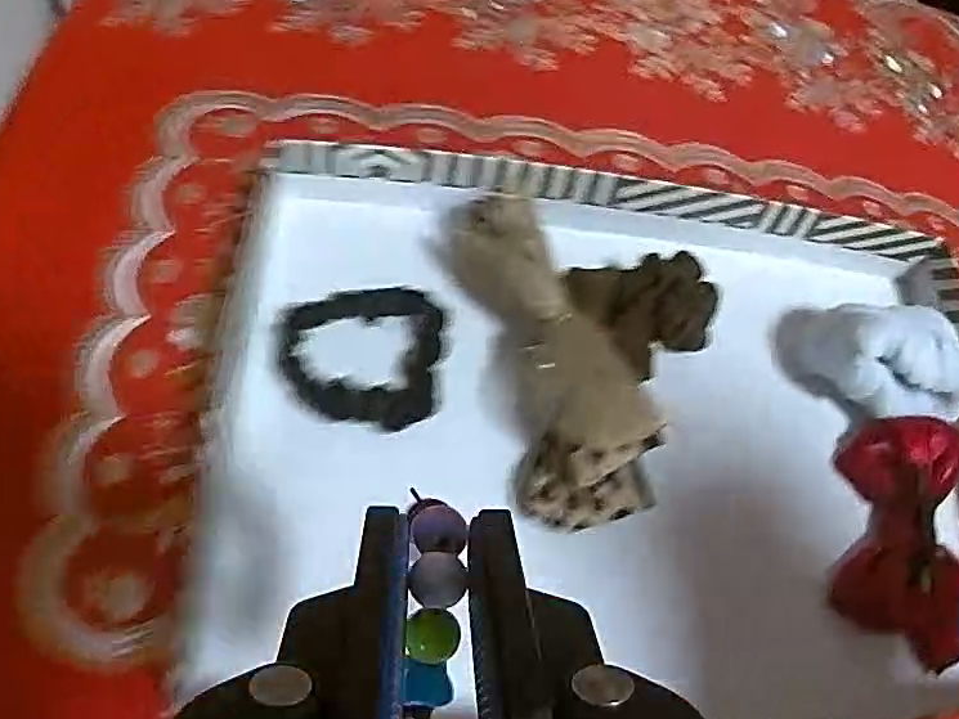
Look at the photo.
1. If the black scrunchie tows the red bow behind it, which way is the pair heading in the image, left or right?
left
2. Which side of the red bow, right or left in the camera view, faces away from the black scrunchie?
right
